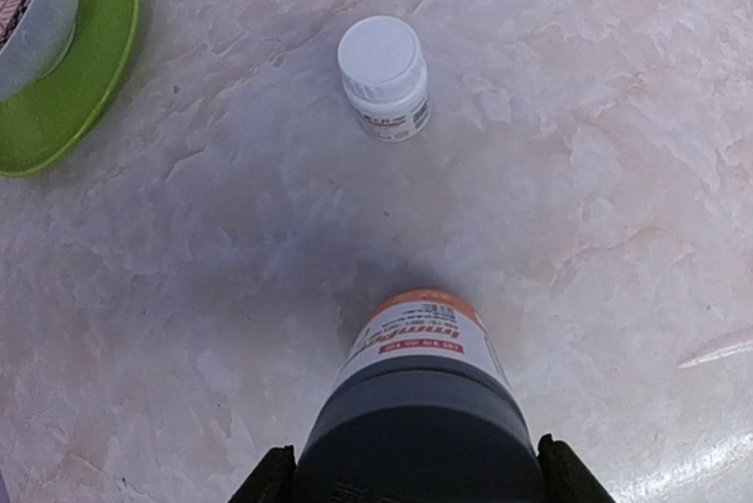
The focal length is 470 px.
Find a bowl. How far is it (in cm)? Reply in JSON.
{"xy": [37, 14], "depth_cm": 17.0}
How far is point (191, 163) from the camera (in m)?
0.22
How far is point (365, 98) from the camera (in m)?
0.17
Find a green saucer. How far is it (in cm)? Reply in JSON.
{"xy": [31, 128], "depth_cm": 22.1}
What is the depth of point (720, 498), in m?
0.18
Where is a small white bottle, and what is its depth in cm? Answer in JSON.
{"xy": [380, 58], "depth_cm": 15.5}
